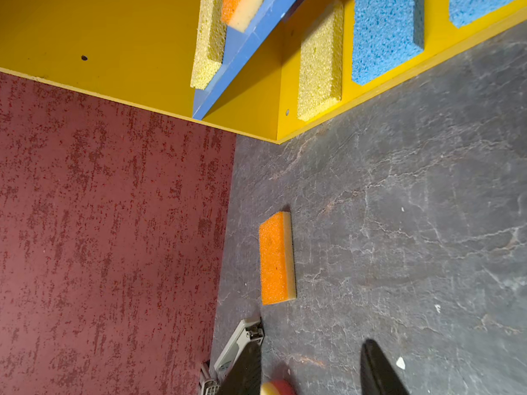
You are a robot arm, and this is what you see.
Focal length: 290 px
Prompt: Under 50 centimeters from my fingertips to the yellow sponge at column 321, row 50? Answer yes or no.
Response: Yes

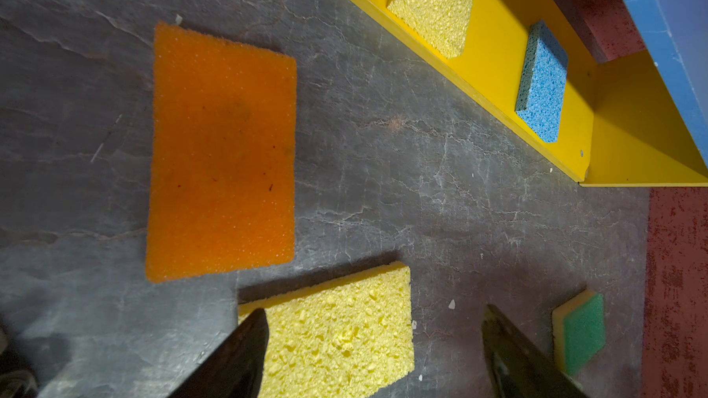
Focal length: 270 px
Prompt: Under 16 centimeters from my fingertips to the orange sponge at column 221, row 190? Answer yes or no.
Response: Yes

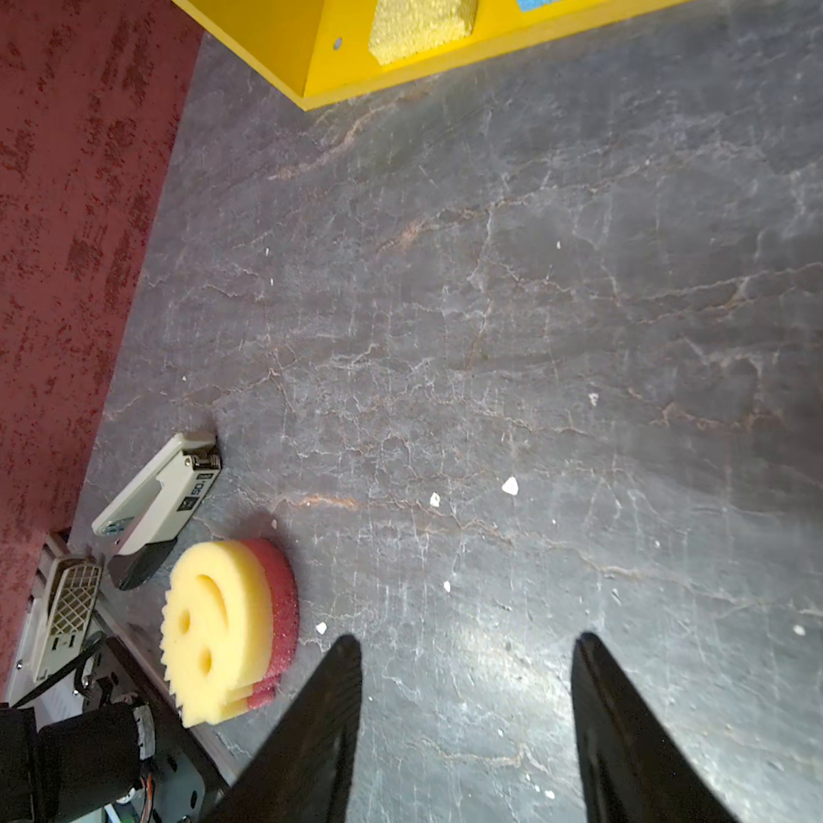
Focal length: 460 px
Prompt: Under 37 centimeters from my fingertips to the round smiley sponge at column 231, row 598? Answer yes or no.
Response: Yes

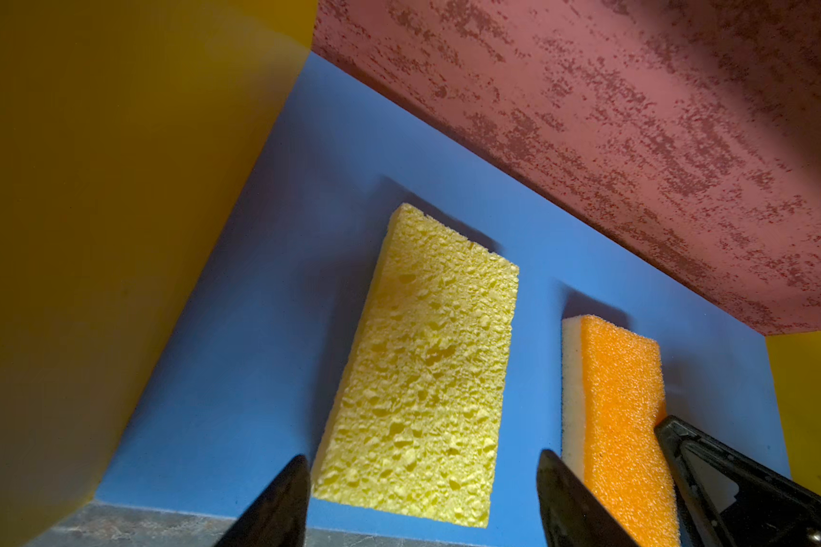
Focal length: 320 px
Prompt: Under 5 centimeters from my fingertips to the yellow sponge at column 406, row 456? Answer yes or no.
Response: Yes

